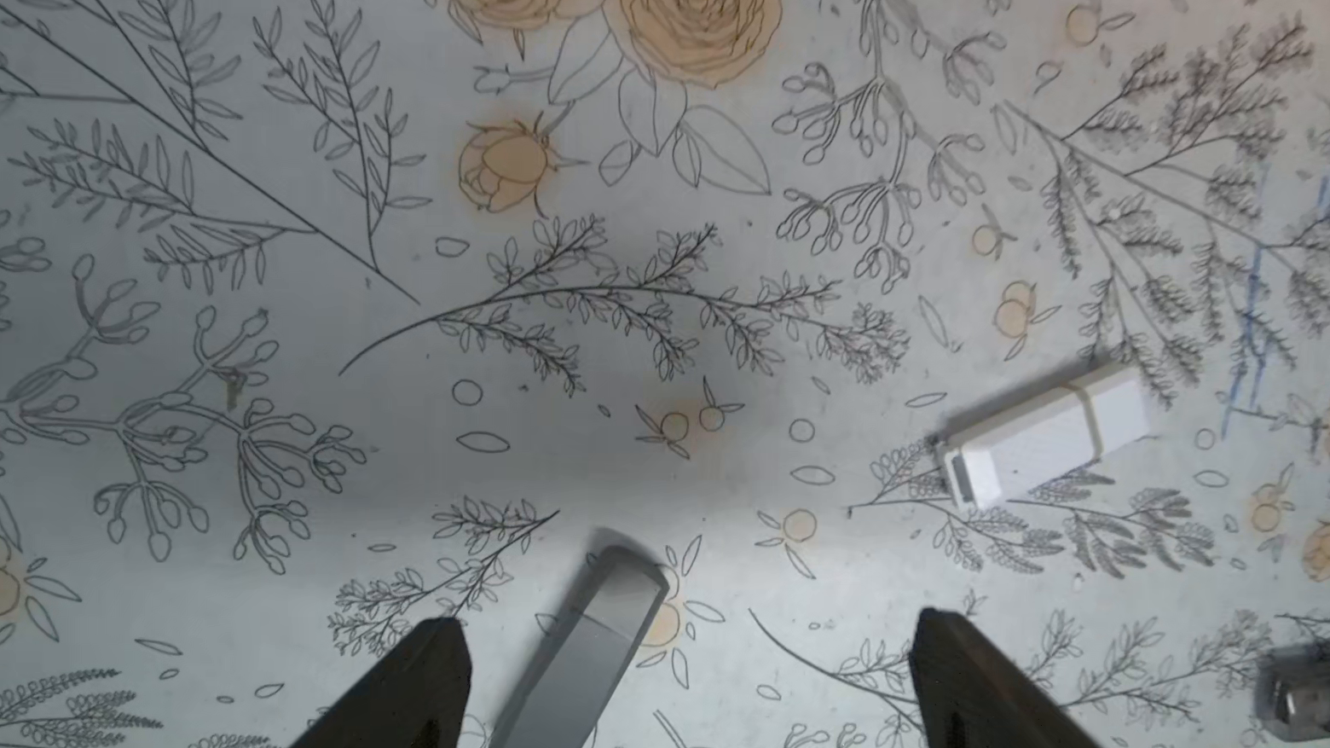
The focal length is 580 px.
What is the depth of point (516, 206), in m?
0.13
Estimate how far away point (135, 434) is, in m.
0.12
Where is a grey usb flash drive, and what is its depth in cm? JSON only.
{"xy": [581, 659], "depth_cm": 13.2}
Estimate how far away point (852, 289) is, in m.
0.14
